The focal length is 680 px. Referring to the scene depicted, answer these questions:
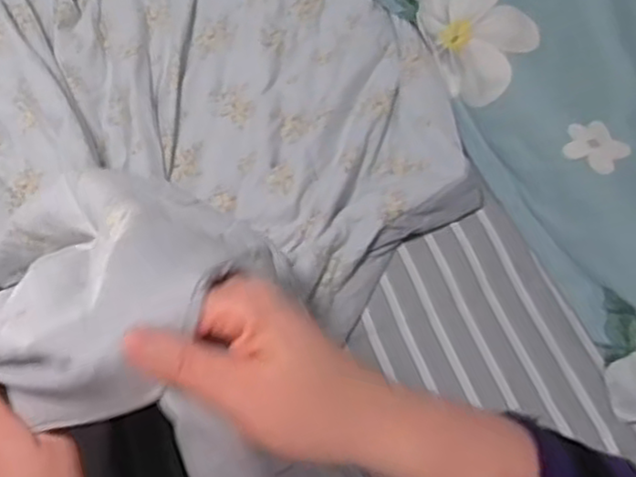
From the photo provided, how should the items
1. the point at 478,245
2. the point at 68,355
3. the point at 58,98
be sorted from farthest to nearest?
the point at 478,245 > the point at 58,98 > the point at 68,355

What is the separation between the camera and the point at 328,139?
3.559 ft

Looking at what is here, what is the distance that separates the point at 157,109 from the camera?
1.06m

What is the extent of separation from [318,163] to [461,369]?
340 mm

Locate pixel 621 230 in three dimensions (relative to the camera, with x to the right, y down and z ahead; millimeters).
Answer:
(379, -23, 990)

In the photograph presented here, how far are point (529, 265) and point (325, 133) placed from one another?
1.116 ft

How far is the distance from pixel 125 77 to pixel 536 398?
0.73 metres

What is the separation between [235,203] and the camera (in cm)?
104.8

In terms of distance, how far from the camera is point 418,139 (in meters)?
1.08

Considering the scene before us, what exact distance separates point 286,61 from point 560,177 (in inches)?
17.67

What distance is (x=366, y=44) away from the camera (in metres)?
1.15

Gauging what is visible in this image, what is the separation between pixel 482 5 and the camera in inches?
43.75

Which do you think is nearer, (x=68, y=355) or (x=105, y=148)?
(x=68, y=355)

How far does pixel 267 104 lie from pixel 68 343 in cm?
83.3

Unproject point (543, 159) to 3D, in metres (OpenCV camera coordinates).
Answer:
(0.309, -0.121, 1.043)

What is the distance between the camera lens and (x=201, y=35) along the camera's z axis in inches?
45.11

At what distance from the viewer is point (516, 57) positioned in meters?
1.06

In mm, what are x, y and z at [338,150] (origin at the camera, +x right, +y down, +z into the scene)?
(30, -140, 1079)

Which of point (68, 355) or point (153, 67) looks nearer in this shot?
point (68, 355)

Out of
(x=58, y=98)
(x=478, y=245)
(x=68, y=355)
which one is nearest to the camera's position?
(x=68, y=355)

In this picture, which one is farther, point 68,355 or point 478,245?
point 478,245

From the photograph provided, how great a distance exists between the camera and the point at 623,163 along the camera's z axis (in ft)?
3.38

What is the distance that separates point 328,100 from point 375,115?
3.08 inches
